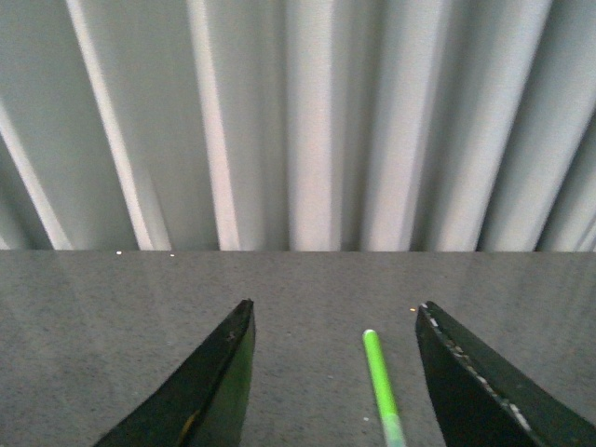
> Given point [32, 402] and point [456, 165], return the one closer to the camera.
Point [32, 402].
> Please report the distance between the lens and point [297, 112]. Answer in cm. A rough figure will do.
~46 cm.
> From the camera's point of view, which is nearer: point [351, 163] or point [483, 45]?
Point [483, 45].
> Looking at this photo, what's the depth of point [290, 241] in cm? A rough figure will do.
~60 cm.
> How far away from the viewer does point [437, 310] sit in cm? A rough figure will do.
~9 cm.
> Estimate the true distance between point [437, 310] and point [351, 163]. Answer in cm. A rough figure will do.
~45 cm.
